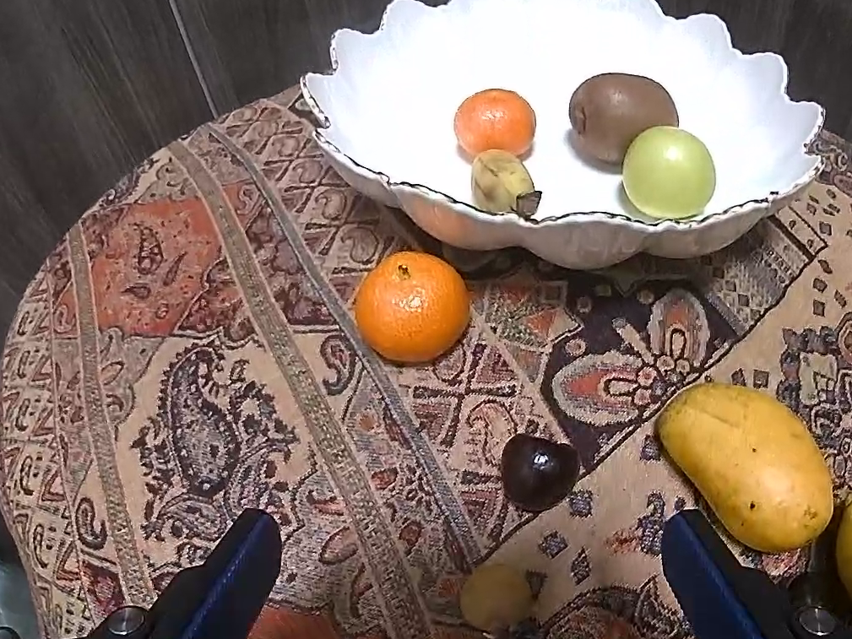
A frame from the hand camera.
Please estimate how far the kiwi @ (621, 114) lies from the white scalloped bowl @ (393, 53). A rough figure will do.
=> Approximately 16 centimetres
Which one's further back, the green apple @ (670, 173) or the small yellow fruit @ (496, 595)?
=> The green apple
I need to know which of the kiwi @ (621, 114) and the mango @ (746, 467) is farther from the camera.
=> The kiwi
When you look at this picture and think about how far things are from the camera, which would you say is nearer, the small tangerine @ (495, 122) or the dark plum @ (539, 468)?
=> The dark plum
